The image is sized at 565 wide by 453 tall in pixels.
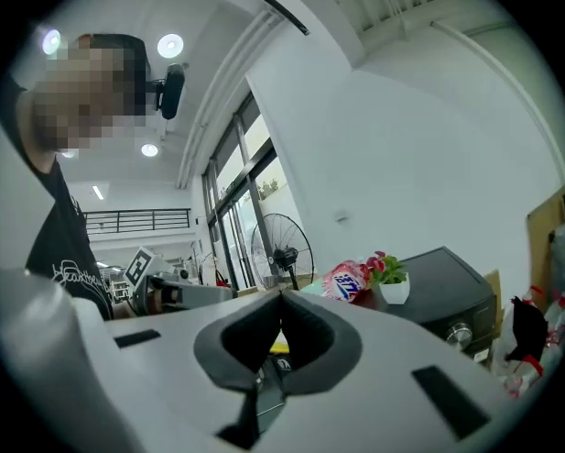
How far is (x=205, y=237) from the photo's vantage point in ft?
12.921

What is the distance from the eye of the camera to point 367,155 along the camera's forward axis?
86.1cm

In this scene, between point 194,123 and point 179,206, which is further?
point 179,206

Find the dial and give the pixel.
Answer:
(461, 336)

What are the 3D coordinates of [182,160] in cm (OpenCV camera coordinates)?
(-298.4, -198.3, 336.0)

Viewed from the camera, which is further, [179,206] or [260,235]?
[179,206]

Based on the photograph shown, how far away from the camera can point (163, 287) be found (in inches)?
6.23

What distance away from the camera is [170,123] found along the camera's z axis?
248.2cm

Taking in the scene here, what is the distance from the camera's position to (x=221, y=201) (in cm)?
317.4

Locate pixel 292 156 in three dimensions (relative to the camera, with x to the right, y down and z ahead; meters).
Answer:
(0.105, -0.724, 1.334)

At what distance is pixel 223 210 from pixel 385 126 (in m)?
3.370

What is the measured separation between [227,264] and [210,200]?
2.126 m

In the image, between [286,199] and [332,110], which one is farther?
[286,199]

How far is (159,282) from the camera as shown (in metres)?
0.157

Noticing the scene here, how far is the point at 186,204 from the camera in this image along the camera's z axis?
13.857 ft

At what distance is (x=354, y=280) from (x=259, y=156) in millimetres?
2193

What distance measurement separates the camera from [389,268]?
0.991ft

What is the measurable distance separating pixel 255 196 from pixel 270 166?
1.845 ft
